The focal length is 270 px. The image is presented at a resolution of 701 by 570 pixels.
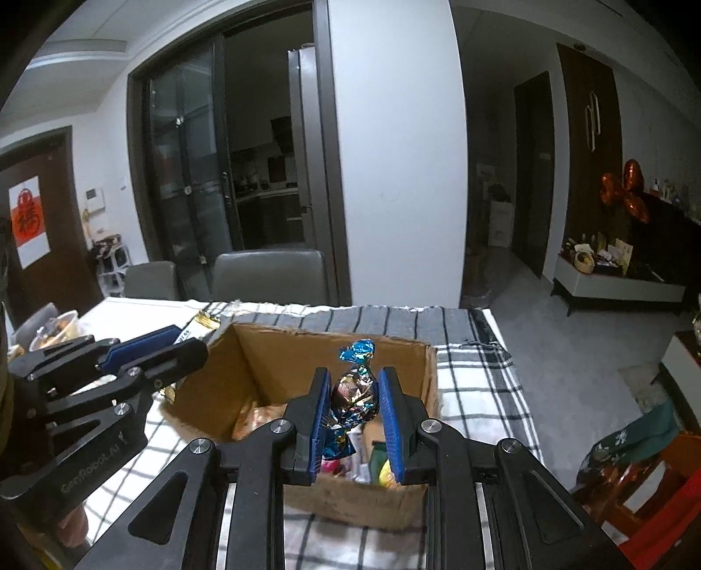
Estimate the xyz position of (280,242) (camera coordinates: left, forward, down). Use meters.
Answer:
(0.995, 3.491, -0.806)

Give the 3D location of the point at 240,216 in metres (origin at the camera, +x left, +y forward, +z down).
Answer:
(1.477, 3.158, -1.103)

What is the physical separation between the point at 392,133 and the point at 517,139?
2.423 metres

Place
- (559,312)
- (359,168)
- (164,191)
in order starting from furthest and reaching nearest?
(559,312)
(164,191)
(359,168)

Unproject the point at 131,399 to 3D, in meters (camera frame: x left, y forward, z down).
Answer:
(0.088, 0.074, 0.038)

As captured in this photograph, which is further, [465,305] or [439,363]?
[465,305]

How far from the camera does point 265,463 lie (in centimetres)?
6.1

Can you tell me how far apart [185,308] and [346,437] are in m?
0.746

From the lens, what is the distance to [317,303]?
663mm

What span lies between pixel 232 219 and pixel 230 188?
19.6 centimetres

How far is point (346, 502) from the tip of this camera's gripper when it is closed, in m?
0.115

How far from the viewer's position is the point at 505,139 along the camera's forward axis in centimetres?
247.6

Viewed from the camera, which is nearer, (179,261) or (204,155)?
(204,155)

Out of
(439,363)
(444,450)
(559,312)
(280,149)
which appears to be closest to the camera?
(444,450)

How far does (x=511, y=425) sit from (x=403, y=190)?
110.2cm

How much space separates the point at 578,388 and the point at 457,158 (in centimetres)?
138.3

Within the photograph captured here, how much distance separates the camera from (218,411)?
268 mm

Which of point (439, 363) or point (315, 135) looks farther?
point (315, 135)

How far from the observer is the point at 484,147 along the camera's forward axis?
277.7cm

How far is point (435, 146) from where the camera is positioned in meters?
1.029

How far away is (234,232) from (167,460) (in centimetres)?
147.9

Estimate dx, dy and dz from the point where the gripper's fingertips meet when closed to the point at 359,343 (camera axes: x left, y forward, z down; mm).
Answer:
(-1, 2, -16)

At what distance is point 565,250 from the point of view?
168.3 cm

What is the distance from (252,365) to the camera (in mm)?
327

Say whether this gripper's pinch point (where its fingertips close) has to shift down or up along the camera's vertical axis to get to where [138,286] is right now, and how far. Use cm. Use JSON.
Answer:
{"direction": "up", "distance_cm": 9.7}

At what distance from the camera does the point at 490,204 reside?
2892 mm

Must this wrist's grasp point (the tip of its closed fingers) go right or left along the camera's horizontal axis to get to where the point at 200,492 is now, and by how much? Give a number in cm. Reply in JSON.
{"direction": "left", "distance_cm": 4.1}
